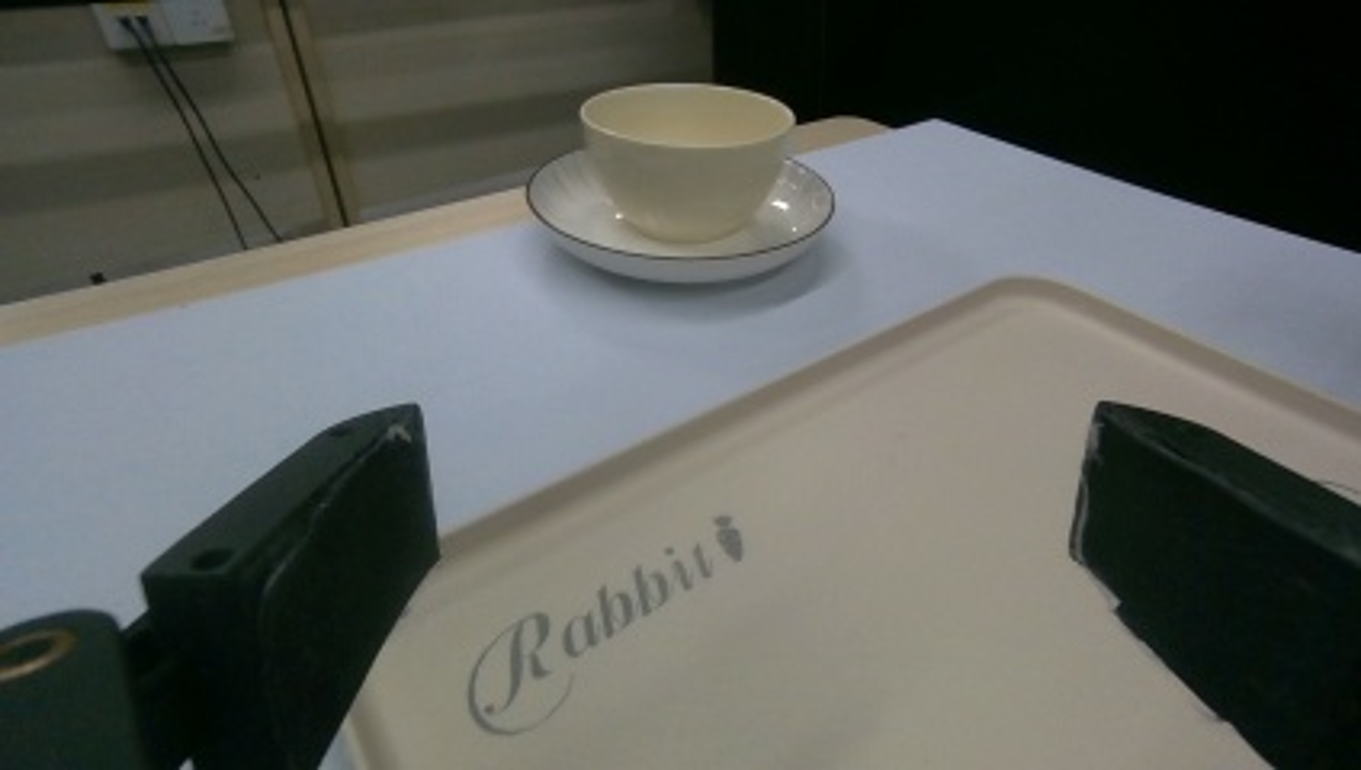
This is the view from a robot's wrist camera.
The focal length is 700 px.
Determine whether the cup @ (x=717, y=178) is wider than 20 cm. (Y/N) N
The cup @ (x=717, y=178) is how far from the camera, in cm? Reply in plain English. Looking through the camera, the cup @ (x=717, y=178) is about 35.9 cm away.
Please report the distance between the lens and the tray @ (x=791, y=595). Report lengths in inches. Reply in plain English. The z-distance from the camera to the tray @ (x=791, y=595) is 8.9 in.
